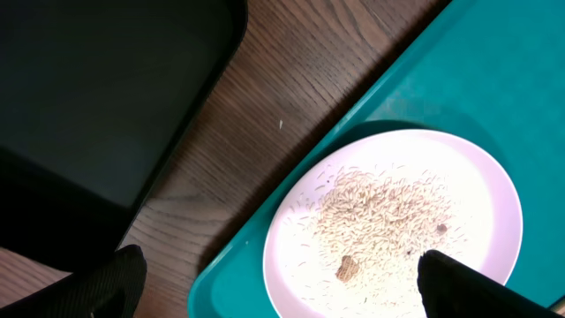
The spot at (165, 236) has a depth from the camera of 209 mm.
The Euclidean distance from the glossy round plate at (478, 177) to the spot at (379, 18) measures 129 mm.
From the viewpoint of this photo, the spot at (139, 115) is 182 mm away.
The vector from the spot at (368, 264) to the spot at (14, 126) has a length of 258 mm.
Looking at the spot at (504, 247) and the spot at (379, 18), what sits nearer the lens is the spot at (379, 18).
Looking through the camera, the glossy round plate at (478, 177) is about 201 mm away.
